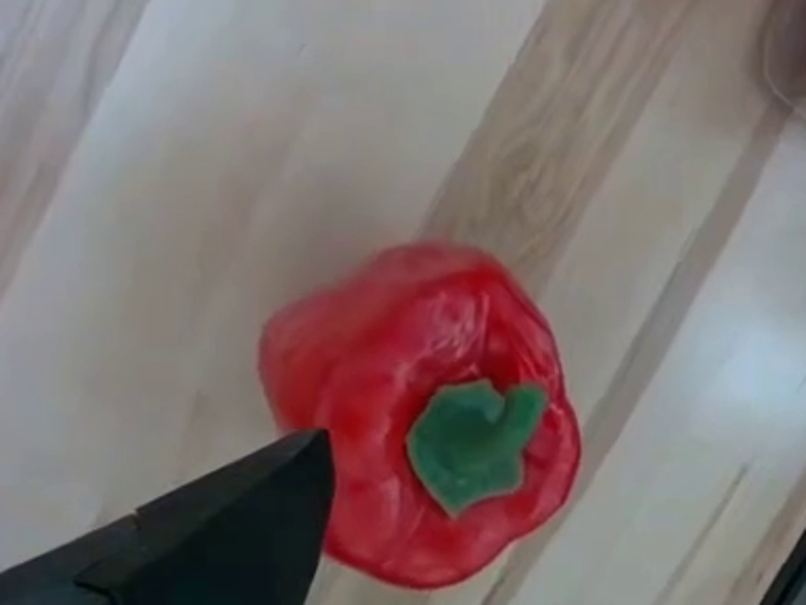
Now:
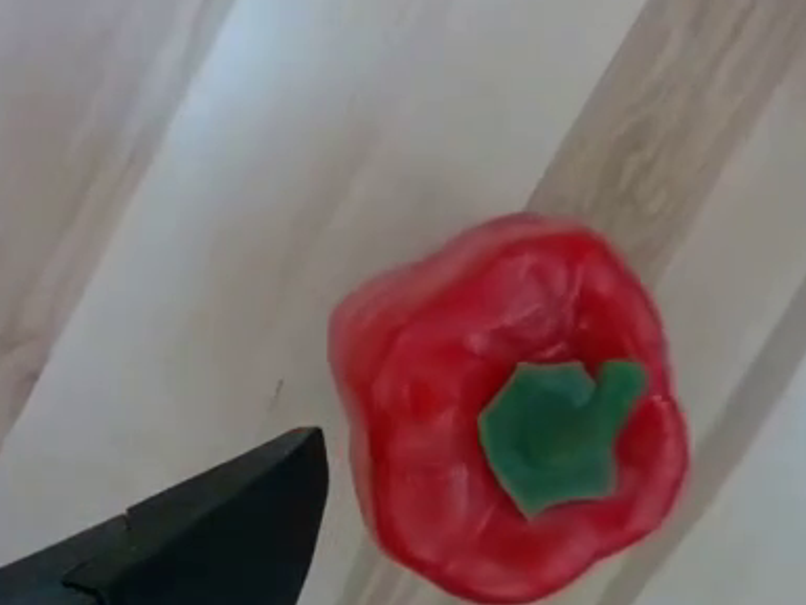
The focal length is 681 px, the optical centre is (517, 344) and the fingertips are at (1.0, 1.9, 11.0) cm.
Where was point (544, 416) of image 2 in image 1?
[462, 431]
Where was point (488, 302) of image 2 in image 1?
[411, 338]
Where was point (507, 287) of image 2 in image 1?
[426, 324]
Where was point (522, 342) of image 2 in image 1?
[440, 368]
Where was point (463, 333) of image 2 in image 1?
[391, 366]
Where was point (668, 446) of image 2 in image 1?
[565, 446]
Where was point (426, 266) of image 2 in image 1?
[347, 298]
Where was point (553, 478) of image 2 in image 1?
[472, 481]
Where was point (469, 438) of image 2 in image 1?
[399, 454]
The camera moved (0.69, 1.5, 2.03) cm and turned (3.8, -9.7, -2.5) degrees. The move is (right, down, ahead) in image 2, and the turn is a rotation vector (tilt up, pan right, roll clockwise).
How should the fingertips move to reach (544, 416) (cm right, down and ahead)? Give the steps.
Same point in image 1: (462, 431)
Lens distortion: small
With the camera's turn undone = (462, 431) rotated by (-3.8, 9.7, 2.5) degrees = (573, 477)
Parallax in y = 477 - 416 = 61 px
Pixels from centre = 477 - 344 = 133 px
Depth = (focal length * move down - pixels from centre * move ahead) / parallax = (681 * 1.5 - 133 * 2.03) / 61 = (1021.5 - 269.99) / 61 = 751.51 / 61 = 12.3 cm
Right of the camera = (x - centre x) * depth / focal length = (544 - 517) * 12.3 / 681 = 0.5 cm
Down from the camera = (y - centre y) * depth / focal length = (416 - 344) * 12.3 / 681 = 1.3 cm
From the fingertips = (right, down, depth) - fingertips = (0.5, 1.3, 12.3) - (1.0, 1.9, 11.0) = (-0.5, -0.6, 1.3) cm
Is that point where the fingertips would close? maybe
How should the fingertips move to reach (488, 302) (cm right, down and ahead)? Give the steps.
Same point in image 1: (411, 338)
Lens distortion: small
With the camera's turn undone = (411, 338) rotated by (-3.8, 9.7, 2.5) degrees = (526, 381)
Parallax in y = 381 - 302 = 79 px
Pixels from centre = 381 - 344 = 37 px
Depth = (focal length * move down - pixels from centre * move ahead) / parallax = (681 * 1.5 - 37 * 2.03) / 79 = (1021.5 - 75.11) / 79 = 946.39 / 79 = 12.0 cm
Right of the camera = (x - centre x) * depth / focal length = (488 - 517) * 12.0 / 681 = -0.5 cm
Down from the camera = (y - centre y) * depth / focal length = (302 - 344) * 12.0 / 681 = -0.7 cm
From the fingertips = (right, down, depth) - fingertips = (-0.5, -0.7, 12.0) - (1.0, 1.9, 11.0) = (-1.5, -2.6, 1.0) cm
Is that point where the fingertips would close? no
